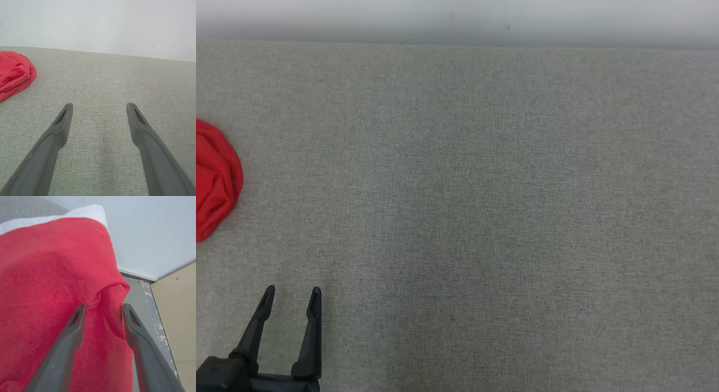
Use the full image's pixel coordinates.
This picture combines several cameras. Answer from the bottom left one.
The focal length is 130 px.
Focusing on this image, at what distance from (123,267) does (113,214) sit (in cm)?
31.5

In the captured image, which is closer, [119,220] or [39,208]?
[39,208]

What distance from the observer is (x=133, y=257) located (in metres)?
0.68

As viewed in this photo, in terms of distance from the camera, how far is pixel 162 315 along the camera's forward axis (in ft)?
2.81

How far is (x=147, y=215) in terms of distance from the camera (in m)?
0.48

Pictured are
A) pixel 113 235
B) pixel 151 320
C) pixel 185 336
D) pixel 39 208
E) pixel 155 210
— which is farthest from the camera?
pixel 151 320

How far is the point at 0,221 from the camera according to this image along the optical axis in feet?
0.64

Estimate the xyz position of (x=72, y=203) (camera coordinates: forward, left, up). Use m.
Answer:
(0.412, 0.075, 0.267)

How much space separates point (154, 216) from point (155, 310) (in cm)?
64.1

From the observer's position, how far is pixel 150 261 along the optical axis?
2.374 feet

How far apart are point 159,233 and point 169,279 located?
1.454ft

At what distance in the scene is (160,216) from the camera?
48.4 centimetres

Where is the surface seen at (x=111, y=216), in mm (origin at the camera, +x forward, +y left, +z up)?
(466, -46, 263)

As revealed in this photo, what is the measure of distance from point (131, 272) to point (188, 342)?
49.0 cm

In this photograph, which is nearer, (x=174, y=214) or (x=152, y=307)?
(x=174, y=214)

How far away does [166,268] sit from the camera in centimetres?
80.9

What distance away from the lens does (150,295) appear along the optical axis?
97.7 centimetres
